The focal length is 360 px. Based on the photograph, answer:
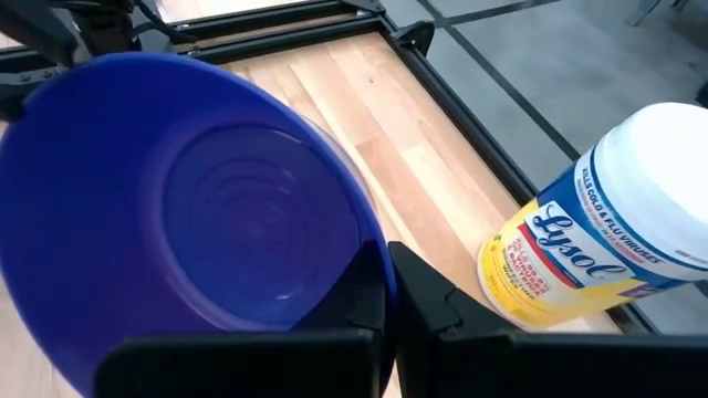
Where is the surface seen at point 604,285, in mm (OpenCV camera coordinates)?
(178, 62, 250)

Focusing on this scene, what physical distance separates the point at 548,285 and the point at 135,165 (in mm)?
298

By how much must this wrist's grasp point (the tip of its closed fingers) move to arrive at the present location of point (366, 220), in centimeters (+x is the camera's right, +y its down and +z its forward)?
(-0.7, -1.3, -2.7)

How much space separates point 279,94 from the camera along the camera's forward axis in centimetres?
46.5

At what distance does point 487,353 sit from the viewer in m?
0.043

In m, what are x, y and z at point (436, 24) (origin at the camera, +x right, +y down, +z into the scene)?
(0.511, -1.057, 2.165)

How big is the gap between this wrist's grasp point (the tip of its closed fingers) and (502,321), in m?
0.049

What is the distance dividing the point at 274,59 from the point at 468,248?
35.9 centimetres

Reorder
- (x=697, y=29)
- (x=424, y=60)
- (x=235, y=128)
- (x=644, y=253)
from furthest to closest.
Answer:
(x=697, y=29)
(x=424, y=60)
(x=644, y=253)
(x=235, y=128)

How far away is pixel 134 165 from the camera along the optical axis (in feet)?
0.410

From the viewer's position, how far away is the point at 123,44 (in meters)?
0.403

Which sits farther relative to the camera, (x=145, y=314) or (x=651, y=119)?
(x=651, y=119)

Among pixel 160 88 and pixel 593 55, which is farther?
pixel 593 55

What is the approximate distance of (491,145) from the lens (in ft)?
1.506

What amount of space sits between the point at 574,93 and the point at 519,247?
7.129 ft

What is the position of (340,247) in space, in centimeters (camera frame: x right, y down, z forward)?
(-0.5, 1.8, 13.2)

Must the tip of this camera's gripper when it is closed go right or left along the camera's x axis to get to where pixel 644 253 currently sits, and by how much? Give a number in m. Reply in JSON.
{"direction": "right", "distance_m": 0.166}

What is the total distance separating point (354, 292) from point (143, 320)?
103 millimetres

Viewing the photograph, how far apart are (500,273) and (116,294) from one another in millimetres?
308

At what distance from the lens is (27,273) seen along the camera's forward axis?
0.110 metres

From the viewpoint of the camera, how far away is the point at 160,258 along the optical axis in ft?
0.460

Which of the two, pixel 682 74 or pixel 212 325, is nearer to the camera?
pixel 212 325

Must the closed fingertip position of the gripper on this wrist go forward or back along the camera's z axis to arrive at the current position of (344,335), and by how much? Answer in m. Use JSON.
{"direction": "back", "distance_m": 0.075}

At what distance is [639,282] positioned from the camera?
23.2cm

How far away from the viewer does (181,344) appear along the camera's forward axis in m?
0.034

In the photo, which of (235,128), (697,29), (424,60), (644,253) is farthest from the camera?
(697,29)

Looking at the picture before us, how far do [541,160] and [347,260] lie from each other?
72.98 inches
